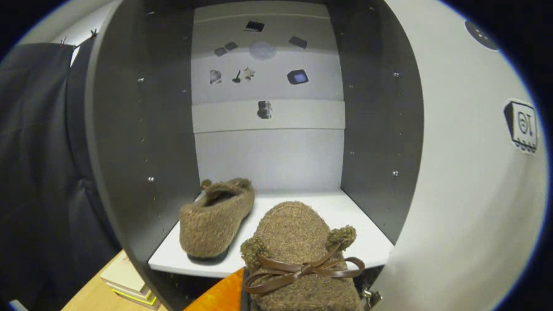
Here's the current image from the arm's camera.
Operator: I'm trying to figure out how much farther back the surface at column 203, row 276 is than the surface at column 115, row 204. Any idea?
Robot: 1.3 inches
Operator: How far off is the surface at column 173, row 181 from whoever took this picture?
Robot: 12.2 inches
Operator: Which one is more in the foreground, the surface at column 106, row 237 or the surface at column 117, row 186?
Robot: The surface at column 117, row 186
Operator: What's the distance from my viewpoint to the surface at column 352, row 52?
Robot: 13.4 inches
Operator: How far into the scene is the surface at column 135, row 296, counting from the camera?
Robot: 10.9 inches
